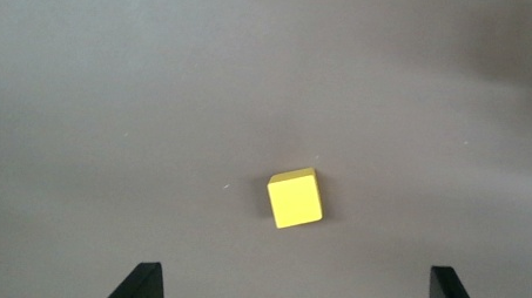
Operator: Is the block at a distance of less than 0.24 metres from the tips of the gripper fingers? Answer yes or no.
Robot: No
